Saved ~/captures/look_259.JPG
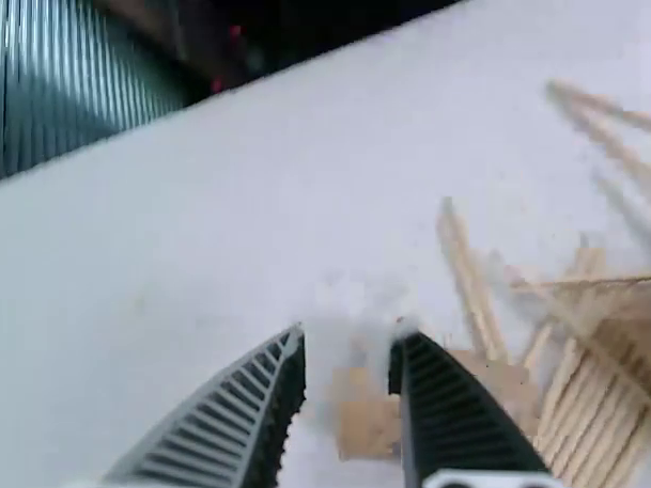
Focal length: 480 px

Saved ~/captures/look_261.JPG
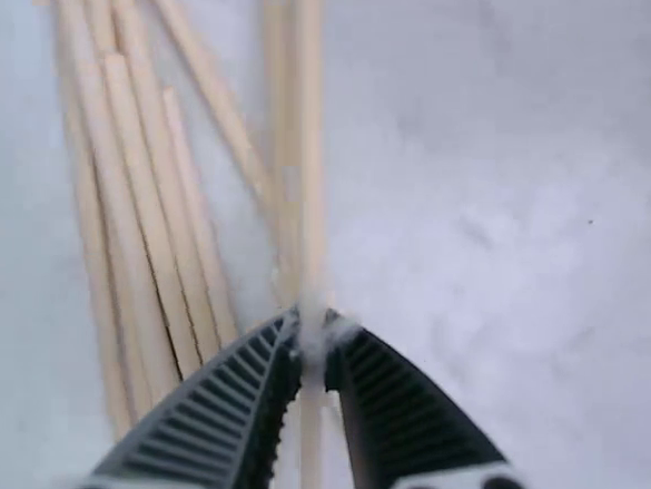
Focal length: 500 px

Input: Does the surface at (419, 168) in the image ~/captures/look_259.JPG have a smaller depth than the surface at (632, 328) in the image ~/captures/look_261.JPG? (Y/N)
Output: N
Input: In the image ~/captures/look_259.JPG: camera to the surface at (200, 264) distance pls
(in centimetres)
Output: 35.0 centimeters
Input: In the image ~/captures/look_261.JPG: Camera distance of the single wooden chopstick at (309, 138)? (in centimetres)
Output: 12.8 centimeters
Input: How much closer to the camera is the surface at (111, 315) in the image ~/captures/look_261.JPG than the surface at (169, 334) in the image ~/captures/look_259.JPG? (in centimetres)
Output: 19.6 centimeters
